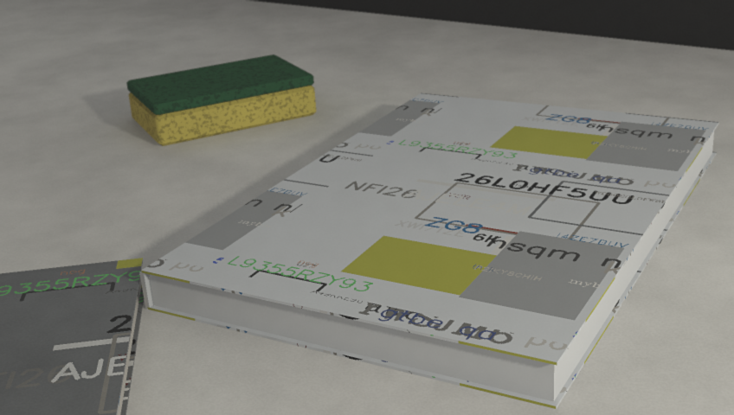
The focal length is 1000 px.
what is distance of the spot at pixel (234, 362) to the camera -> About 13.1 inches
what is distance of the sponge seen at (221, 98) to the camera -> About 21.5 inches
what is distance of the book seen at (450, 241) to the camera -> About 14.6 inches
what is distance of the spot at pixel (288, 186) to the camera -> About 17.1 inches
